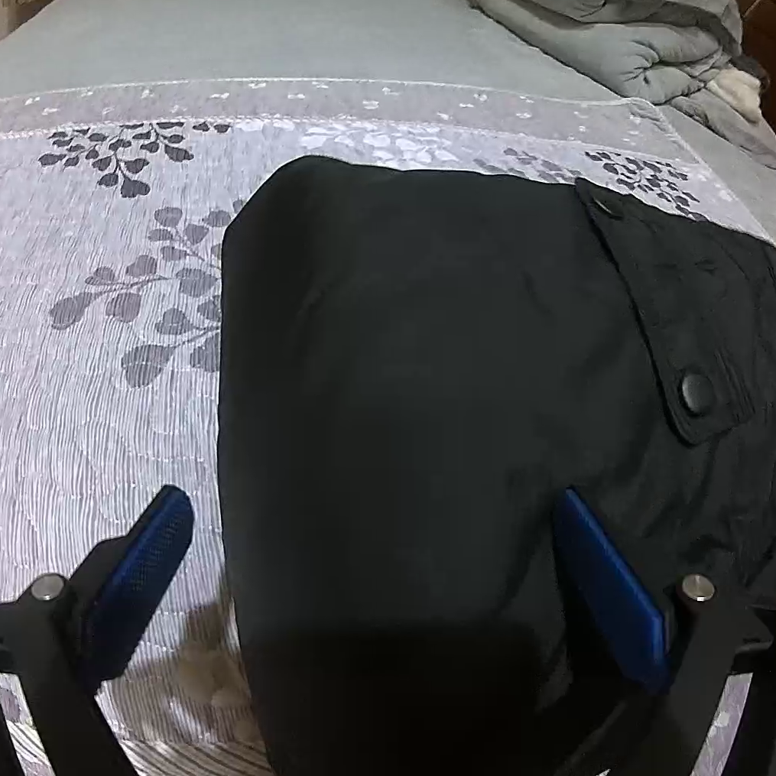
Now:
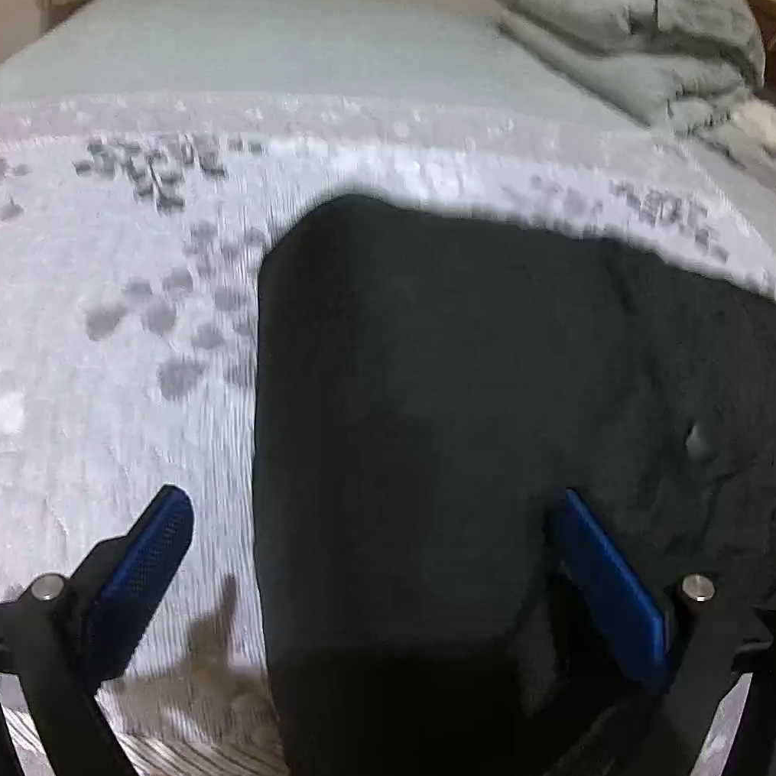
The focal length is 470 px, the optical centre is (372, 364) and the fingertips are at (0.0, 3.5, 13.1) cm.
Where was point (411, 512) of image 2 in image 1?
[383, 490]
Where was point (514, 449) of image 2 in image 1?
[491, 420]
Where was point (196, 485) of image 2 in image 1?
[163, 474]
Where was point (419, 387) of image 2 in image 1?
[395, 356]
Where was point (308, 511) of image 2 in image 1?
[273, 494]
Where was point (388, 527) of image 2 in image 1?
[358, 508]
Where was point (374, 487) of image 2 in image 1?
[341, 465]
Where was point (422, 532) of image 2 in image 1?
[396, 512]
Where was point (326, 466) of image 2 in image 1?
[289, 445]
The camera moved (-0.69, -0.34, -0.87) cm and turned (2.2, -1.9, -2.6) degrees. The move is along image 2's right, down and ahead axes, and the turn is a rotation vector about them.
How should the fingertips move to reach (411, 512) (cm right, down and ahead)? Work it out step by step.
Match in image 1: (383, 490)
Lens distortion: too large to triangulate
Estimated depth ≈ 14.6 cm
Right of the camera ≈ 1.3 cm
Down from the camera ≈ 4.8 cm
Offset = (right, down, depth) − fingertips = (1.3, 4.8, 14.6) − (0.0, 3.5, 13.1) = (1.3, 1.3, 1.5) cm
Would closing now pinch that exact spot? maybe
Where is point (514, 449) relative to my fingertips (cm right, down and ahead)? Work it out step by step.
Match in image 1: (491, 420)
Lens distortion: too large to triangulate
Estimated depth ≈ 16.1 cm
Right of the camera ≈ 5.1 cm
Down from the camera ≈ 3.1 cm
Offset = (right, down, depth) − fingertips = (5.1, 3.1, 16.1) − (0.0, 3.5, 13.1) = (5.1, -0.4, 3.0) cm
Would closing now pinch that exact spot? no
